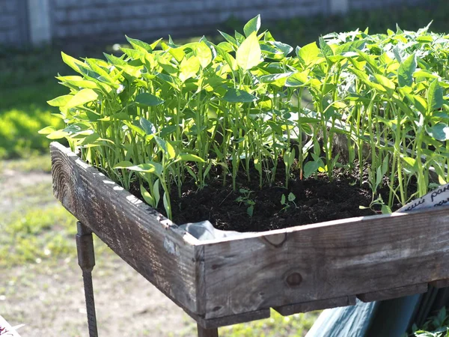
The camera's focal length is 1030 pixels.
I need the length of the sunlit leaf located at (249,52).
0.2 ft

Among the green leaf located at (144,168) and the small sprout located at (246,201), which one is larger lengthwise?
the green leaf

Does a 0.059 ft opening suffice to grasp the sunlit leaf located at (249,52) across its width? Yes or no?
no

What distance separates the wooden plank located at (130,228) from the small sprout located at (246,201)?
0.7 ft

